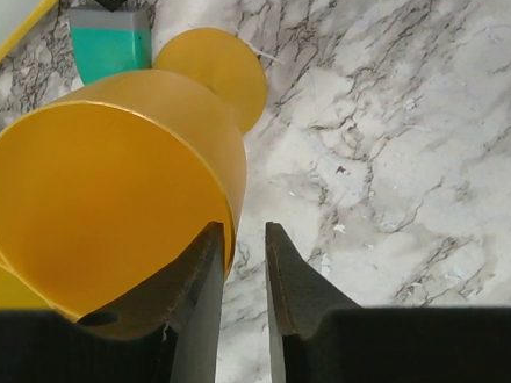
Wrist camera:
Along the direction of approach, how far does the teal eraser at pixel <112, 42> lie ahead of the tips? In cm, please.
Around 14.7 cm
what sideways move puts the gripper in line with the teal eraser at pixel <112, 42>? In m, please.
0.083 m left
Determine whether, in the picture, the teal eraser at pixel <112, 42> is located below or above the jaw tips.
Above
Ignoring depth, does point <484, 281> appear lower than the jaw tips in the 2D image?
Yes
